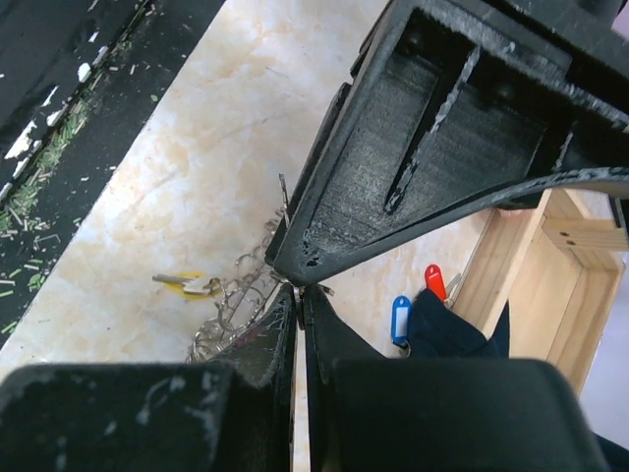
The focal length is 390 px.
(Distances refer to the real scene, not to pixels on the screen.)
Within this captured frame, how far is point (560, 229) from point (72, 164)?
540mm

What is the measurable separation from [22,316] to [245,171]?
178mm

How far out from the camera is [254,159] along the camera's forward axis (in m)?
0.303

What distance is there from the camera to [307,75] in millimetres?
323

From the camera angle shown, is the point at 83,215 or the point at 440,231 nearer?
the point at 83,215

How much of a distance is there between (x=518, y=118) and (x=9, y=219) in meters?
0.283

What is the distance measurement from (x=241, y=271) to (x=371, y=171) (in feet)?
0.695

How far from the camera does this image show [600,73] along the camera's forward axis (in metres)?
0.107

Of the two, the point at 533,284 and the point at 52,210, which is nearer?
the point at 52,210

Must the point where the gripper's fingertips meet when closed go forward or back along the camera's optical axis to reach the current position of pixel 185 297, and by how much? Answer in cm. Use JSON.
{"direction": "forward", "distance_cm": 13.3}

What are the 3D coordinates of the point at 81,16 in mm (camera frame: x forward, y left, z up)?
(237, 145, 139)

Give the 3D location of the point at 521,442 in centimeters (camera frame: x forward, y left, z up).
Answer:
(3.0, -1.6, -1.6)

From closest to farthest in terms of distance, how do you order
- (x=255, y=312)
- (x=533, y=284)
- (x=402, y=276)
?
(x=255, y=312) < (x=402, y=276) < (x=533, y=284)

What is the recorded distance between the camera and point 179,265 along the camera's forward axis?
0.279m

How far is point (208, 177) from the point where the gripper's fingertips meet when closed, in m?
0.170

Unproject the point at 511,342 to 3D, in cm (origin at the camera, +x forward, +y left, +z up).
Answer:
(48.8, -25.2, -13.2)

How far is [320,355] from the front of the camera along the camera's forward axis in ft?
0.261

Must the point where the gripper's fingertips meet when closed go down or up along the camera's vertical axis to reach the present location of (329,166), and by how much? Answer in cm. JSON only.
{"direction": "up", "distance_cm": 4.0}

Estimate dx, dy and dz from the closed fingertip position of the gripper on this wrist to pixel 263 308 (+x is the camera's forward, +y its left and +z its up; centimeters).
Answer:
(16.6, 3.7, -3.6)

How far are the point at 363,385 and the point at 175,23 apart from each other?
316mm

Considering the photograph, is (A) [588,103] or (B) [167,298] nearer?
(A) [588,103]

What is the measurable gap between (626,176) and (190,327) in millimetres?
267

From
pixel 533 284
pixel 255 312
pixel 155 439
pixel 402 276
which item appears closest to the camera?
pixel 155 439

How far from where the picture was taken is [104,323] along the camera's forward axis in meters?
0.256

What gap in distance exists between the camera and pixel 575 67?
0.107m

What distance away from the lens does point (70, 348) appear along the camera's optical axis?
247mm

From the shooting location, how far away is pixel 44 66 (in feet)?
0.752
